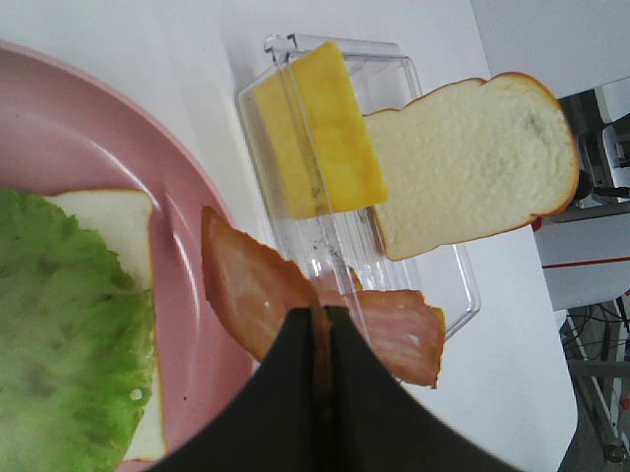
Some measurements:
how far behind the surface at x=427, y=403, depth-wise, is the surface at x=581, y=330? 230.3 cm.
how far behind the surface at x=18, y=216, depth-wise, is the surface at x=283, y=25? 16.4 cm.
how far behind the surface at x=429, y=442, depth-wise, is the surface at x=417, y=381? 16.6 cm.
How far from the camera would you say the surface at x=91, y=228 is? 18.4 cm.
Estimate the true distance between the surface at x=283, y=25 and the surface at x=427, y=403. 29.7 cm.
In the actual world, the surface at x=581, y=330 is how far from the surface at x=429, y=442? 304.7 cm.
